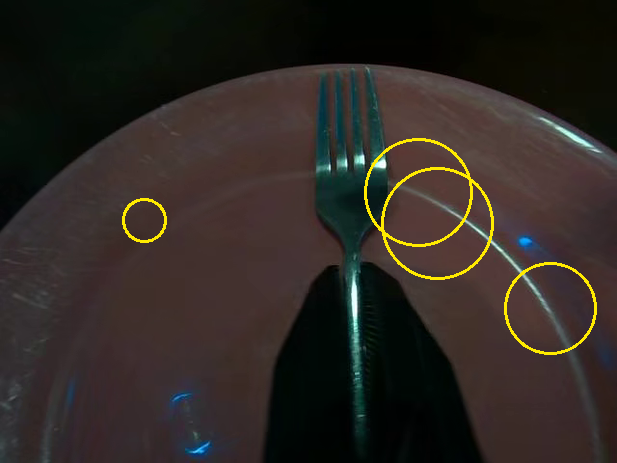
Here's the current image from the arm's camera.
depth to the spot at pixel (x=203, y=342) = 106 mm
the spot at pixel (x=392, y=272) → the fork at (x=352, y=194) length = 26 mm
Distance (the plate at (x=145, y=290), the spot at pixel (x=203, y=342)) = 24 mm
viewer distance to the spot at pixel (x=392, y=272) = 114 mm
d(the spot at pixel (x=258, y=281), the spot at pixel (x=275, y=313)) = 11 mm
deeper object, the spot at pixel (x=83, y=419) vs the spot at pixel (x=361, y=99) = The spot at pixel (x=361, y=99)
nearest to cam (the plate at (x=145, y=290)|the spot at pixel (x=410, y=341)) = The spot at pixel (x=410, y=341)
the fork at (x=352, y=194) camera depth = 112 mm
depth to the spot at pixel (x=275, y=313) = 110 mm
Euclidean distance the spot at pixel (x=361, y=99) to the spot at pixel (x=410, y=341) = 82 mm
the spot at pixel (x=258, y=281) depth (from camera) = 114 mm
